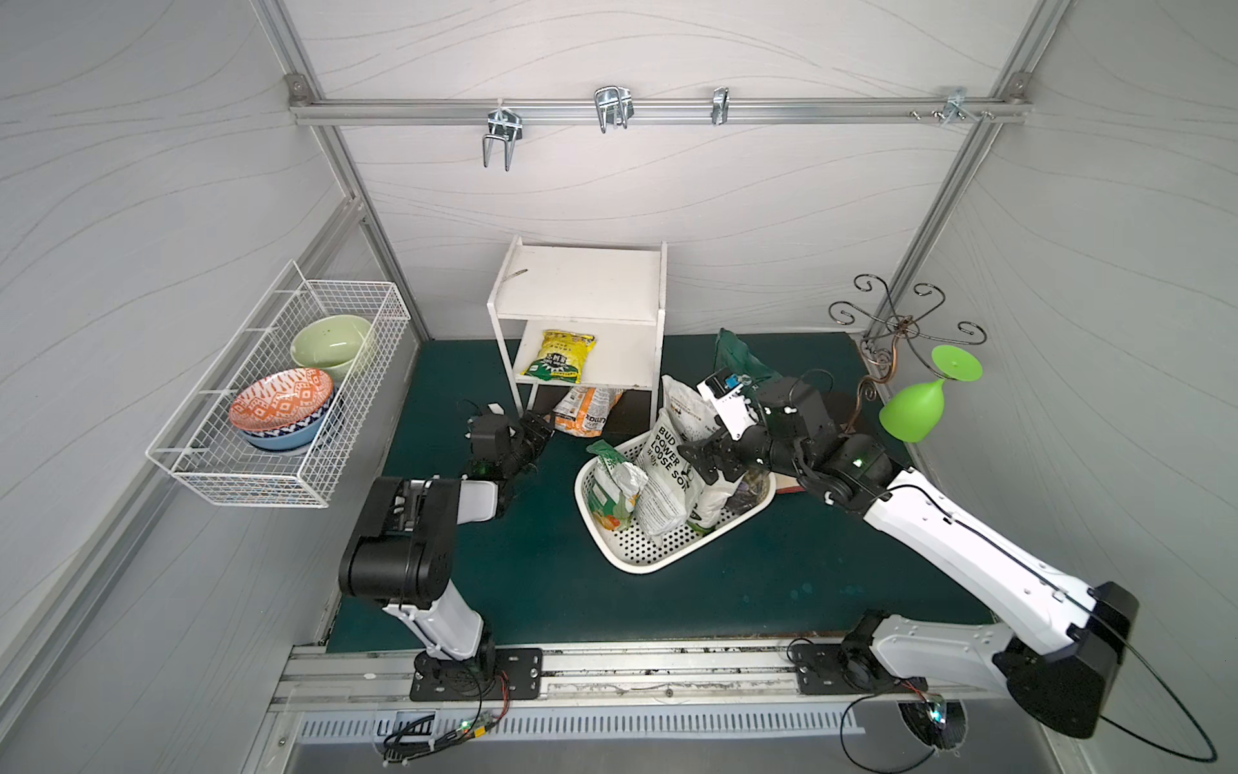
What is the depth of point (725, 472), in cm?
64.1
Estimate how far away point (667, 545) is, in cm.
88.5
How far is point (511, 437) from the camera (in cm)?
79.2
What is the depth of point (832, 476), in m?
0.515
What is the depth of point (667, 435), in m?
0.848
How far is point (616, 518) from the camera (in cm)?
84.6
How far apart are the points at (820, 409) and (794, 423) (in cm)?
3.5
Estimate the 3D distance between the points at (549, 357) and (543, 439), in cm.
16.1
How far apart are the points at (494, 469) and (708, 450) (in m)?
0.357
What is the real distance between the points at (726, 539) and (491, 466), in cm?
42.7
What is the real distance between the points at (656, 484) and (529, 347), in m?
0.383
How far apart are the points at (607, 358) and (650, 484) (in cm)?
26.6
